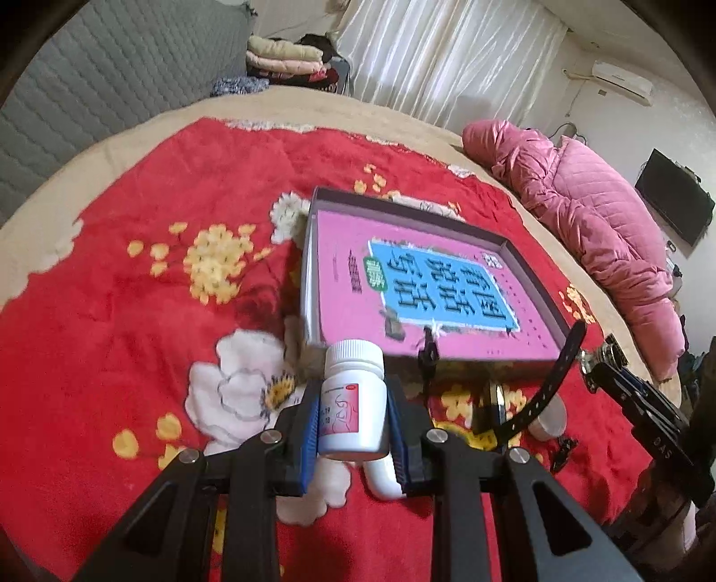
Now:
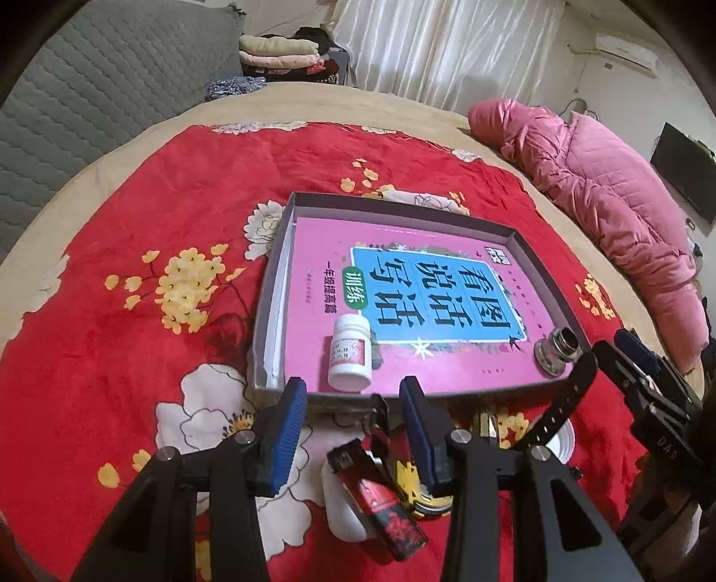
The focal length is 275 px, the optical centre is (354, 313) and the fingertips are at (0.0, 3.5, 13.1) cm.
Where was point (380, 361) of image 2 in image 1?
[403, 335]
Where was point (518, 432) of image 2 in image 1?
[518, 406]
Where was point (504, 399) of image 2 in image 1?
[506, 376]
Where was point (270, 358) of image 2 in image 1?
[309, 325]
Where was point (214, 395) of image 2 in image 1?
[253, 356]
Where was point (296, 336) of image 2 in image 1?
[330, 308]
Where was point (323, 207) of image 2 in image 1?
[341, 204]
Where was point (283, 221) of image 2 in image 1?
[309, 211]
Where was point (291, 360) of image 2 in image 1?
[327, 328]
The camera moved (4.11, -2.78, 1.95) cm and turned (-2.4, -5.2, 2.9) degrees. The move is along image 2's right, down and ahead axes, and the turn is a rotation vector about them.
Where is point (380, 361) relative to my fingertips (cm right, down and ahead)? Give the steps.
In image 1: (403, 335)
Lens distortion: small
Without the rotation = (403, 335) rotated by (2.4, 5.2, -2.9) degrees = (430, 321)
Shift in x = 430 - 380 = 50 px
Pixels from centre = 430 - 354 = 76 px
Depth = (focal length * move right - pixels from centre * move ahead) / shift = (275 * 4.11 - 76 * 1.95) / 50 = (1130.25 - 148.2) / 50 = 982.05 / 50 = 19.6 cm
Right of the camera = (x - centre x) * depth / focal length = (380 - 354) * 19.6 / 275 = 1.9 cm
Down from the camera = (y - centre y) * depth / focal length = (361 - 313) * 19.6 / 275 = 3.4 cm
From the fingertips = (right, down, depth) - fingertips = (1.9, 3.4, 19.6) - (0.0, 3.5, 13.1) = (1.9, -0.1, 6.5) cm
Between the fingers? no
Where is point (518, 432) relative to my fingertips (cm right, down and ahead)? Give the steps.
In image 1: (518, 406)
Lens distortion: too large to triangulate
Depth: about 18.0 cm
Right of the camera: about 13.3 cm
Down from the camera: about 9.8 cm
From the fingertips = (right, down, depth) - fingertips = (13.3, 9.8, 18.0) - (0.0, 3.5, 13.1) = (13.3, 6.3, 4.9) cm
Between the fingers? no
